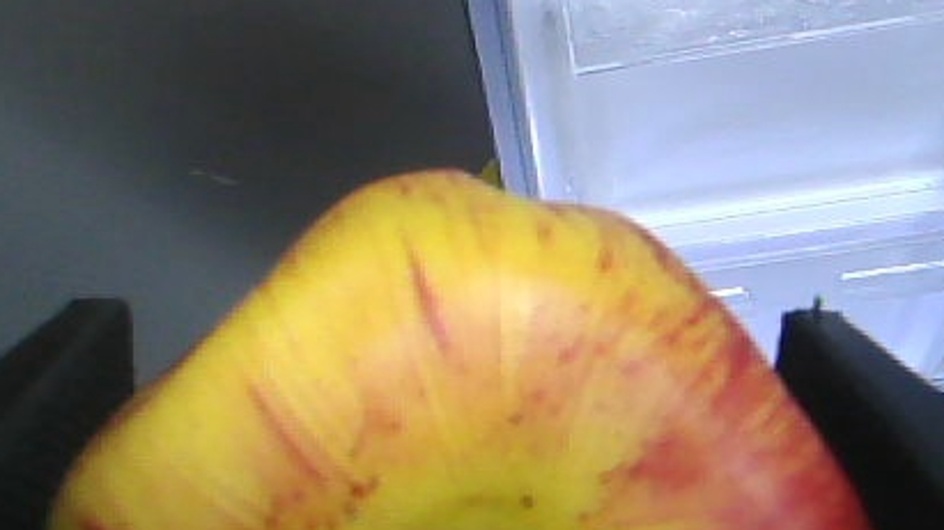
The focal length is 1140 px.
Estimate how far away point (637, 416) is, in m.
0.088
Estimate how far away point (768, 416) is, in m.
0.092
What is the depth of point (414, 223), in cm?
9.6
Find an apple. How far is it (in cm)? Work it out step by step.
Pixel: (476, 450)
Endpoints: (106, 430), (814, 430)
Size in pixels = 814 - 106 = 708 px
Real size: about 5.7 cm
Distance from the camera = focal length * real size / size in pixels = 1140 * 5.7 / 708 = 9.2 cm
